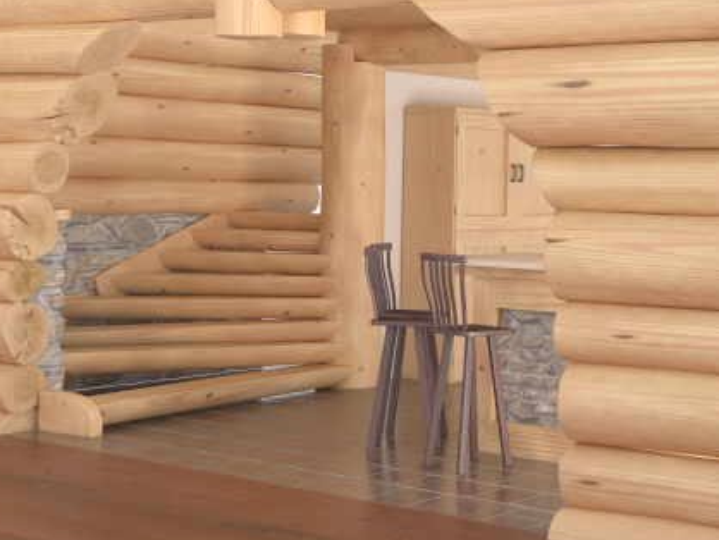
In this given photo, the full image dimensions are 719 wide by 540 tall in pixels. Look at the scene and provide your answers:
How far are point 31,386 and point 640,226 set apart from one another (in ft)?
16.6

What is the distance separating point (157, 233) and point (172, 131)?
2.89 ft

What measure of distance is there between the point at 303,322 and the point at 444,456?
10.5ft

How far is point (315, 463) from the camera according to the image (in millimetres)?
9595

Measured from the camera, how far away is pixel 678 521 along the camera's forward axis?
286 inches

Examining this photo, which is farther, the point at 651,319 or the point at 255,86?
the point at 255,86

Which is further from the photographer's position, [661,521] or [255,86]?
[255,86]

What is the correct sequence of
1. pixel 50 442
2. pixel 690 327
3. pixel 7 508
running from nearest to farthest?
pixel 690 327 → pixel 7 508 → pixel 50 442

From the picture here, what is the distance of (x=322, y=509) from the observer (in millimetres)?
8275

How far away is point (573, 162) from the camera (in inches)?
301

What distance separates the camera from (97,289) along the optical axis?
12.8 metres

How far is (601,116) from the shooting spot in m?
7.36

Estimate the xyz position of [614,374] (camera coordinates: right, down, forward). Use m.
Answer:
(1.25, 0.51, 7.45)

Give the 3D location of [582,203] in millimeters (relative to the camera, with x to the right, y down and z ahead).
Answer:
(1124, -333, 7638)

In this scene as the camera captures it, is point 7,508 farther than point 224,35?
No

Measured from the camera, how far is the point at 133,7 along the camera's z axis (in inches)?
382

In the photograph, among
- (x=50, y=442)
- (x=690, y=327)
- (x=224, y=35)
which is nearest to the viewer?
(x=690, y=327)

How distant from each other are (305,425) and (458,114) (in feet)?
11.5

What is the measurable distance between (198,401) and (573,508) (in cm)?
442

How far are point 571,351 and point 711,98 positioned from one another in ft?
4.86

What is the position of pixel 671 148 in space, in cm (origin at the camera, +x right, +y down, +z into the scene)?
(153, -59, 739)

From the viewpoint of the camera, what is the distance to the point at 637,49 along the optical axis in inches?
288

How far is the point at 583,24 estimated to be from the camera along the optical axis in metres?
7.51
